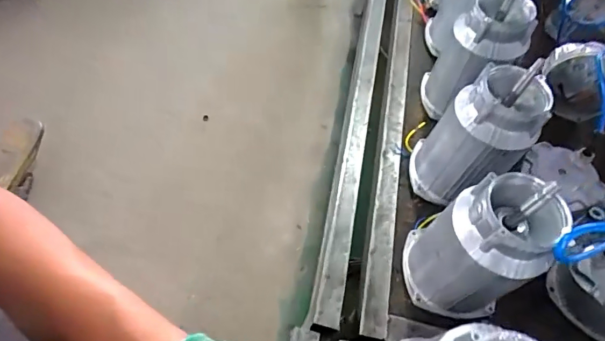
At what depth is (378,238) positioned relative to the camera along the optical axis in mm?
682

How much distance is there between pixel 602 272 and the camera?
61.5 cm

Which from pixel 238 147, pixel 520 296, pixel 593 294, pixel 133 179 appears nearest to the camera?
pixel 593 294

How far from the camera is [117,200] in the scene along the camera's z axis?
1.97 meters

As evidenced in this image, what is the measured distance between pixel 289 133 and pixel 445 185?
120.8 cm

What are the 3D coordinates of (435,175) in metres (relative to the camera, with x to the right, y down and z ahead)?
(0.209, 0.007, 0.691)

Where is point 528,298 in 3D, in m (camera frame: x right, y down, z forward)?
(0.338, 0.192, 0.668)

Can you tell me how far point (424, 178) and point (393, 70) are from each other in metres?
0.27

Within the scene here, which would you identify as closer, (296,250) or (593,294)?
(593,294)

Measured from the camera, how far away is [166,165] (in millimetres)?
1978

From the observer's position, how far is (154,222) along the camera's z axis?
1934 millimetres

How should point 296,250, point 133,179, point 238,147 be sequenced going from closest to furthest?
point 296,250
point 238,147
point 133,179

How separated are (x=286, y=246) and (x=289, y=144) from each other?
441 mm

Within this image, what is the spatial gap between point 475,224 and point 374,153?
32.4cm

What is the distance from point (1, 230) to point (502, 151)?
0.58 metres

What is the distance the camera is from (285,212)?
170.0cm

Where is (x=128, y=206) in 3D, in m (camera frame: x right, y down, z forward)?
(-0.839, 0.170, 1.969)

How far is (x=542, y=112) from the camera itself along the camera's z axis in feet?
1.86

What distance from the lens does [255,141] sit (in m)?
1.80

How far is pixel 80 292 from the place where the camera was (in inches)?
12.19

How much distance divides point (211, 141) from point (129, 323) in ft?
5.27

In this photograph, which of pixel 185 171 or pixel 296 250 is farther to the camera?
pixel 185 171
